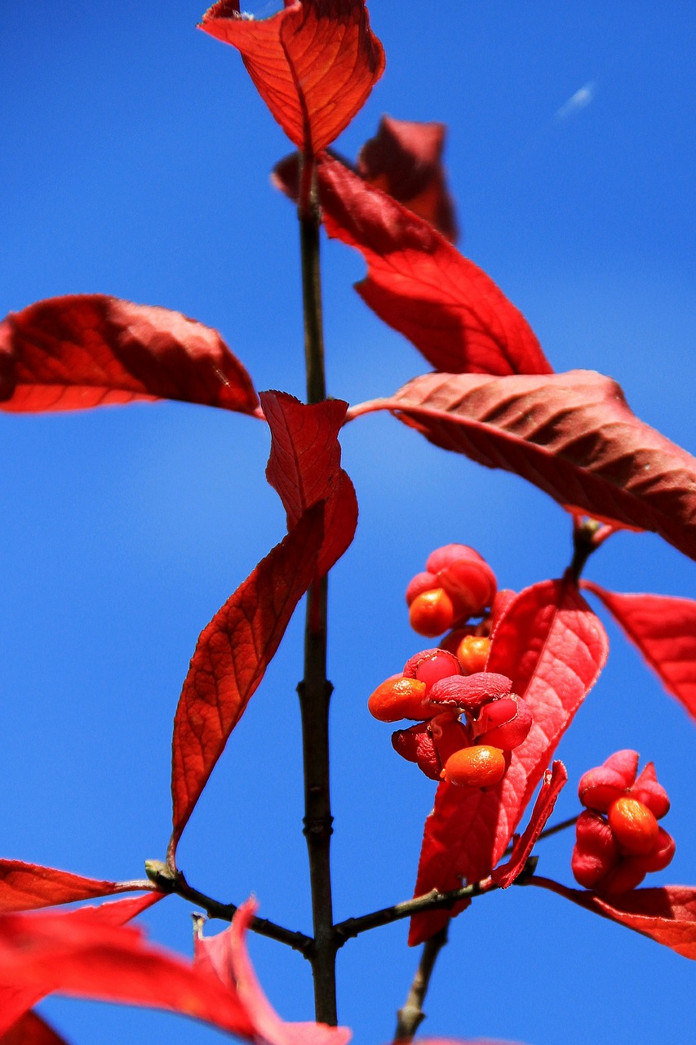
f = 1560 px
What's the camera's distance to the branch @ (220, 908)? Write numbers in words.
Sixteen centimetres.

How far is the fruit cluster @ (454, 718) from me, looking through this camera? Write numbers in words.
Seventeen centimetres.

How far does the red leaf @ (553, 697) lie from the point of view of this shot? Write numbers in words.
Eighteen centimetres.

From the viewpoint of this shot, is the surface at (343, 33) under 8 centimetres away? True or false?
False.

depth of the surface at (423, 694)
Write numbers in words.
Seventeen centimetres.

